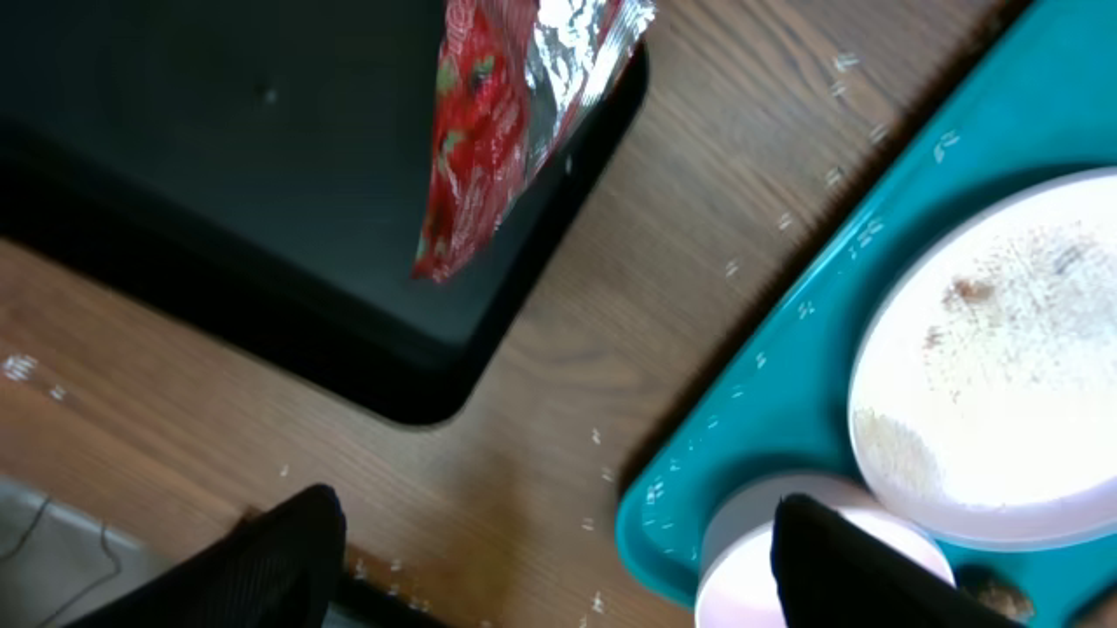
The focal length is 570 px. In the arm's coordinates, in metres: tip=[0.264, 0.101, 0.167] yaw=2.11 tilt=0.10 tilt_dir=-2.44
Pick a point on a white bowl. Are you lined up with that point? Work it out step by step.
White bowl: pixel (739, 599)
Where the gripper would land: (565, 255)
Gap right in the picture ~ 0.085 m
Gap up in the picture ~ -0.154 m
Picture right, in the arm's axes = (cos(yaw), sin(yaw)) = (cos(2.11), sin(2.11)) = (-0.513, 0.858)
Picture up, in the arm's axes = (-sin(yaw), cos(yaw)) = (-0.858, -0.513)
Move = gap right * picture right + gap up * picture up = 0.085 * (-0.513, 0.858) + (-0.154) * (-0.858, -0.513) = (0.089, 0.152) m
New position = tip + move = (0.264, 0.101) + (0.089, 0.152) = (0.353, 0.253) m
Length of the move = sqrt(0.089**2 + 0.152**2) = 0.176 m
Lined up (within 0.02 m)? 0.176 >= 0.02, so no
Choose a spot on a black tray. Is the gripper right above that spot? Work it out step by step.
Black tray: pixel (215, 184)
Where the gripper would land: (565, 255)
Gap right in the picture ~ -0.155 m
Gap up in the picture ~ 0.032 m
Picture right, in the arm's axes = (cos(yaw), sin(yaw)) = (cos(2.11), sin(2.11)) = (-0.513, 0.858)
Picture up, in the arm's axes = (-sin(yaw), cos(yaw)) = (-0.858, -0.513)
Move = gap right * picture right + gap up * picture up = -0.155 * (-0.513, 0.858) + 0.032 * (-0.858, -0.513) = (0.052, -0.149) m
New position = tip + move = (0.264, 0.101) + (0.052, -0.149) = (0.316, -0.048) m
Length of the move = sqrt(0.052**2 + (-0.149)**2) = 0.158 m
Lined up (within 0.02 m)? 0.158 >= 0.02, so no
